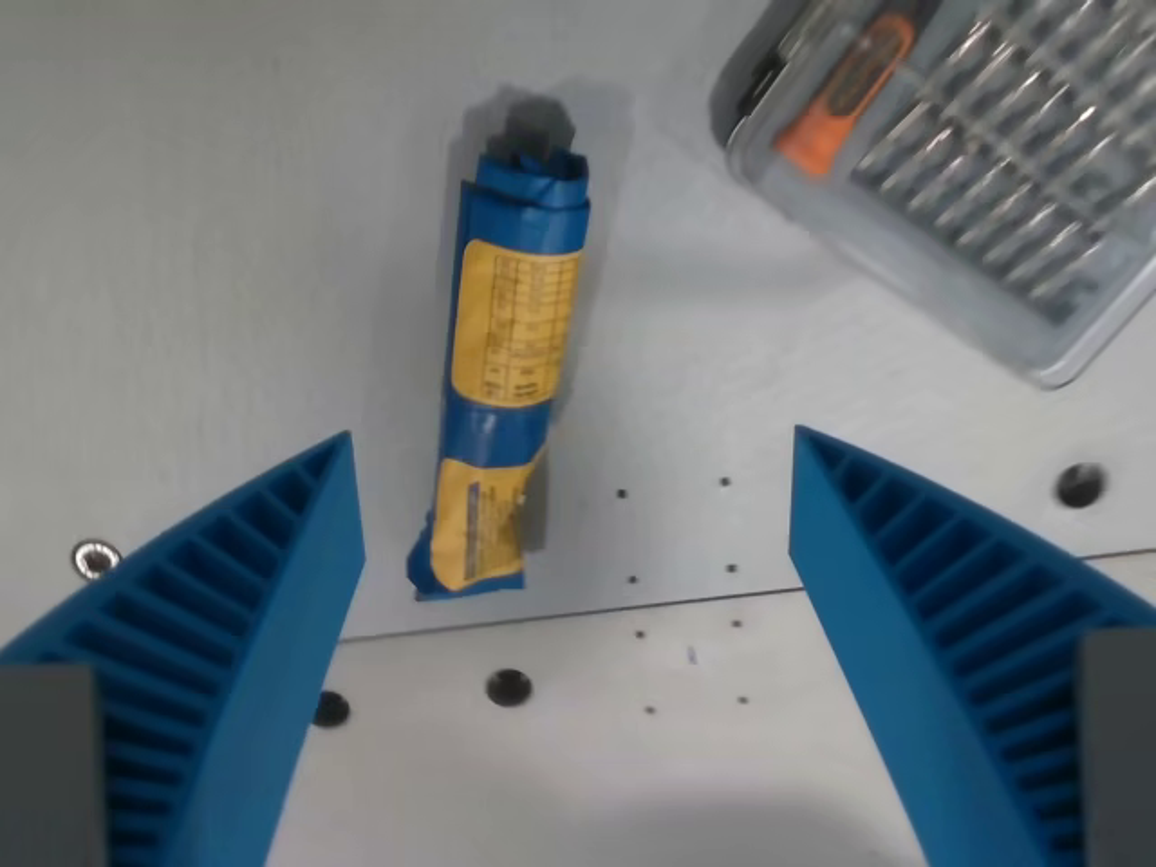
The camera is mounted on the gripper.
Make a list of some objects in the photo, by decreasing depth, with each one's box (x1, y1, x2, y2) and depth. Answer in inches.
- clear plastic toolbox: [728, 0, 1156, 387], 12.6 in
- orange screwdriver: [775, 0, 939, 177], 12.2 in
- blue and yellow wrapper: [408, 150, 589, 598], 11.9 in

